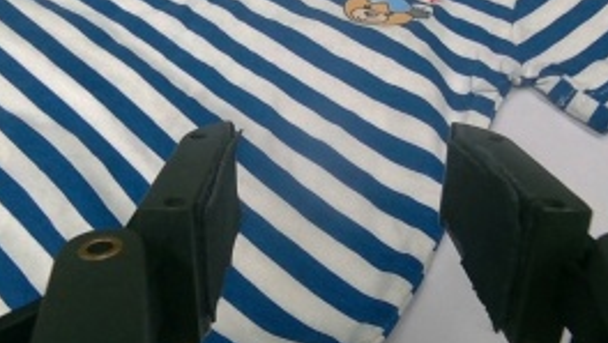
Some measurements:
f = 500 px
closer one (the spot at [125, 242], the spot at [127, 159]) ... The spot at [125, 242]
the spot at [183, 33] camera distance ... 22.0 cm
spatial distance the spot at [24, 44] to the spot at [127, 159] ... 8.5 cm
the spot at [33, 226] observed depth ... 17.0 cm
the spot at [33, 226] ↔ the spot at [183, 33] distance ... 10.2 cm
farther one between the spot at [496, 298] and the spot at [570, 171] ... The spot at [570, 171]
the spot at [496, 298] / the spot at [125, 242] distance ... 5.8 cm
